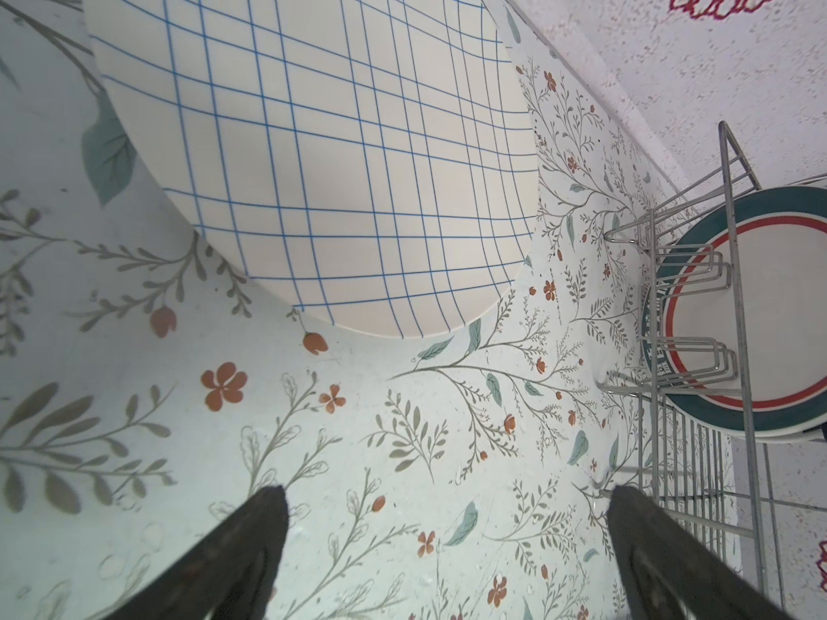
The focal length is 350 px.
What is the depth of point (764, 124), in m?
0.47
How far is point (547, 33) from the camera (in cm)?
33.7
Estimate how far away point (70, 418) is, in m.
0.11
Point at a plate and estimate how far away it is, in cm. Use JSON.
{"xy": [327, 127], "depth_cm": 17.3}
